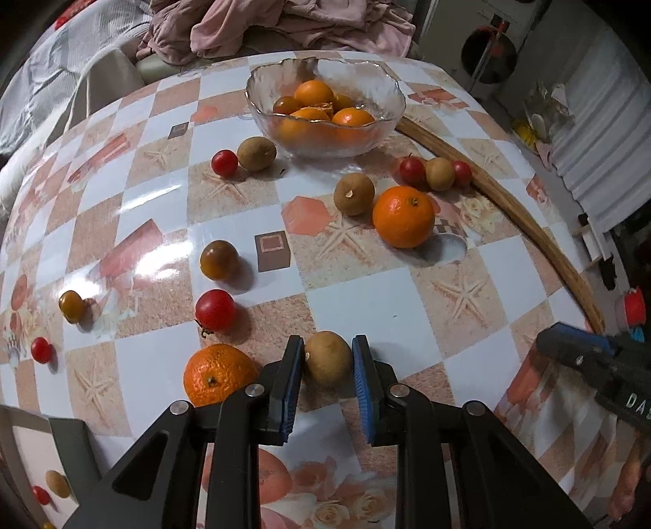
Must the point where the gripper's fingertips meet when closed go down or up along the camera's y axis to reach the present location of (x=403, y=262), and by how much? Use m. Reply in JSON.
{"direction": "up", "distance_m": 0.045}

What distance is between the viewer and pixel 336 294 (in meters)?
0.142

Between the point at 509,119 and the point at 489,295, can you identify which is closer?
the point at 489,295

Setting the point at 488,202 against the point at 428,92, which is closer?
the point at 488,202

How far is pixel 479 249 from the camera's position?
166mm

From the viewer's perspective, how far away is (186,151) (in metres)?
0.173

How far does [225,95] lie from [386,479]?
365mm

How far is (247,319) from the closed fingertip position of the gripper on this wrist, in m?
0.045

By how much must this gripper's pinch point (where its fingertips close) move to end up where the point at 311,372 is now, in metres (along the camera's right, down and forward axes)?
(-0.007, 0.006, -0.028)

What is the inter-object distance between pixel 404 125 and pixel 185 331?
243 mm

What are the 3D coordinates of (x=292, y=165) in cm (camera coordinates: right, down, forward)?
(-2.7, -8.5, 17.4)

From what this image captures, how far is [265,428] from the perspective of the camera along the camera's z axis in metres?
0.062

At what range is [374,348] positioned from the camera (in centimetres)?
13.3

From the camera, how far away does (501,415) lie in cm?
12.2

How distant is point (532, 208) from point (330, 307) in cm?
24.1

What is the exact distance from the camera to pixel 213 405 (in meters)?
0.069

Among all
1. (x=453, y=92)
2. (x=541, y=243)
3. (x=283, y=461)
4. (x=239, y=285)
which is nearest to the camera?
(x=283, y=461)

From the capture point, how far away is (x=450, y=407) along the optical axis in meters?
0.068

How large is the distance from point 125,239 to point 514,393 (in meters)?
0.303

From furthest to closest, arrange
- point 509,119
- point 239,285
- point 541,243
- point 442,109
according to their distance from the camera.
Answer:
point 509,119 > point 442,109 > point 541,243 > point 239,285

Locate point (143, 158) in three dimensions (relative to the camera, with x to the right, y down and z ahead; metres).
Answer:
(-0.173, -0.112, 0.169)

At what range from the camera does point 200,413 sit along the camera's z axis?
0.065 m

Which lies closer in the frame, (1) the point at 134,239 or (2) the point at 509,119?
(1) the point at 134,239

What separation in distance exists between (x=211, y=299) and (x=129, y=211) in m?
0.122

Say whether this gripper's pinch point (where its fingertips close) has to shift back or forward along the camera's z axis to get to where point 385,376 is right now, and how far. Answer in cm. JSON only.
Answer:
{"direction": "back", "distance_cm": 4.5}

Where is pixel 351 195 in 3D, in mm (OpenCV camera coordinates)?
(14, -49, 144)
